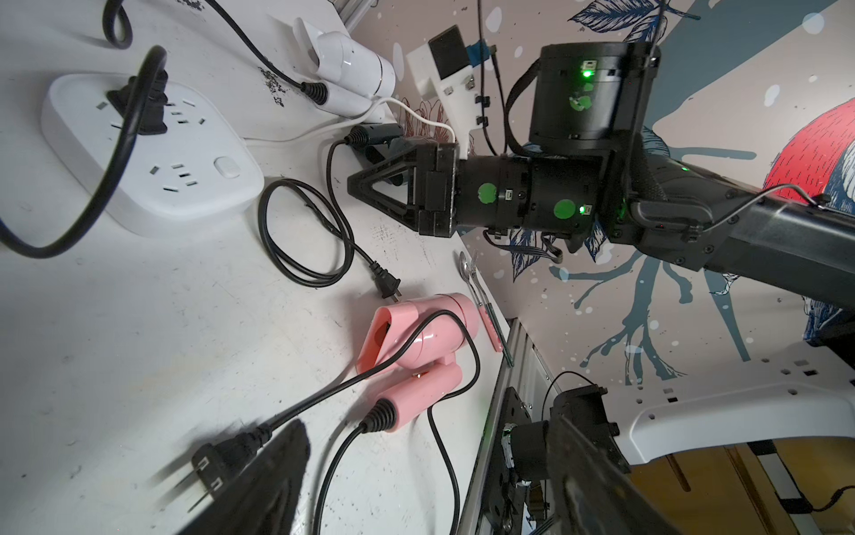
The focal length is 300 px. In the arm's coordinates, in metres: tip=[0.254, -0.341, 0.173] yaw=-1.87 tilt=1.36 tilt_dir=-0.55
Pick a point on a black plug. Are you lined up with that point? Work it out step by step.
Black plug: at (221, 461)
Spot straight below the gripper: (209, 494)
Gap right in the image: about -0.007 m (measured parallel to the ground, though from here the point appears right of the landing spot)
Gap up in the image: about 0.010 m
Image right, in the arm's axes = (cos(yaw), sin(yaw)) = (cos(-1.87), sin(-1.87)) = (-0.295, -0.956)
Image up, in the arm's axes = (-sin(yaw), cos(yaw)) = (0.956, -0.295)
Move = gap right * image right + gap up * image up = -0.007 * (-0.295, -0.956) + 0.010 * (0.956, -0.295) = (0.012, 0.004) m
Target = tip + move = (0.254, -0.341) + (0.012, 0.004) = (0.266, -0.337) m
Distance to move = sqrt(0.012^2 + 0.004^2) = 0.013 m
Lined up (within 0.02 m)? 0.013 < 0.02, so yes
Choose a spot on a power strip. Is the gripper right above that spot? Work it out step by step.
Power strip: at (194, 177)
Spot straight below the gripper: (209, 494)
Gap right in the image: about -0.098 m
Gap up in the image: about 0.150 m
Image right, in the arm's axes = (cos(yaw), sin(yaw)) = (cos(-1.87), sin(-1.87)) = (-0.295, -0.956)
Image up, in the arm's axes = (-sin(yaw), cos(yaw)) = (0.956, -0.295)
Move = gap right * image right + gap up * image up = -0.098 * (-0.295, -0.956) + 0.150 * (0.956, -0.295) = (0.172, 0.049) m
Target = tip + move = (0.254, -0.341) + (0.172, 0.049) = (0.426, -0.292) m
Distance to move = sqrt(0.172^2 + 0.049^2) = 0.179 m
Lined up (within 0.02 m)? 0.179 >= 0.02, so no
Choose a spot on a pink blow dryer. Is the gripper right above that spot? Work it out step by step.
Pink blow dryer: at (429, 357)
Spot straight below the gripper: (209, 494)
Gap right in the image: about 0.138 m
Gap up in the image: about 0.117 m
Image right, in the arm's axes = (cos(yaw), sin(yaw)) = (cos(-1.87), sin(-1.87)) = (-0.295, -0.956)
Image up, in the arm's axes = (-sin(yaw), cos(yaw)) = (0.956, -0.295)
Move = gap right * image right + gap up * image up = 0.138 * (-0.295, -0.956) + 0.117 * (0.956, -0.295) = (0.071, -0.166) m
Target = tip + move = (0.254, -0.341) + (0.071, -0.166) = (0.325, -0.507) m
Distance to move = sqrt(0.071^2 + (-0.166)^2) = 0.181 m
Lined up (within 0.02 m)? 0.181 >= 0.02, so no
